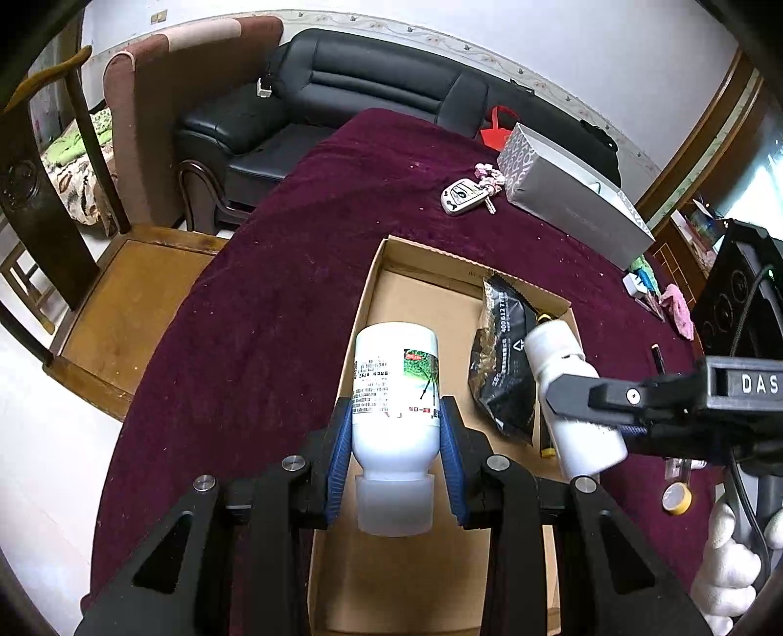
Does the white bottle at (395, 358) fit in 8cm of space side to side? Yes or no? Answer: yes
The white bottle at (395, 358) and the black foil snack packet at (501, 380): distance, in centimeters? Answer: 12.6cm
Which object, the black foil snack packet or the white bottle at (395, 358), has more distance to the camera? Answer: the black foil snack packet
